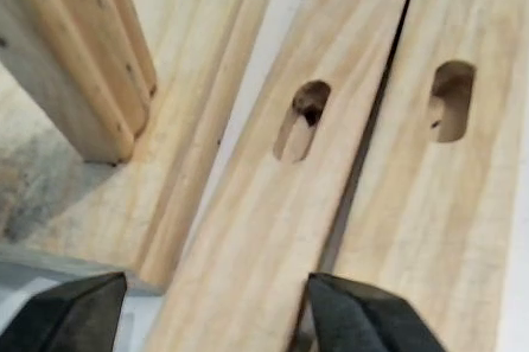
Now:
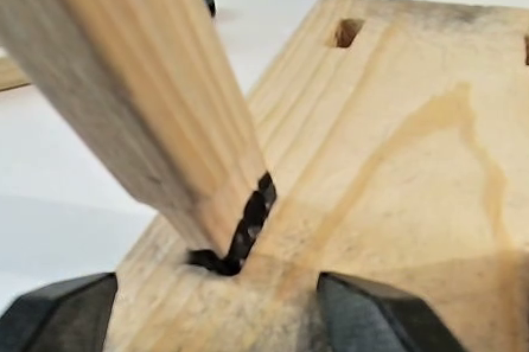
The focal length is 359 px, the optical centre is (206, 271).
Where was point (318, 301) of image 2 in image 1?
on the gripper
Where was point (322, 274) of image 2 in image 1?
on the gripper
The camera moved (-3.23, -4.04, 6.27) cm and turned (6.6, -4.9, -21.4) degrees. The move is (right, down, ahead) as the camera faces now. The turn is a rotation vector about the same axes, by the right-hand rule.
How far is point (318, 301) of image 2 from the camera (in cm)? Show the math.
Same point in image 1: it moves with the camera, so can't triangulate
Depth by eye: about 9.7 cm
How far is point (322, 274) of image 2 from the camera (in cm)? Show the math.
Same point in image 1: it moves with the camera, so can't triangulate
Depth by eye: about 9.3 cm
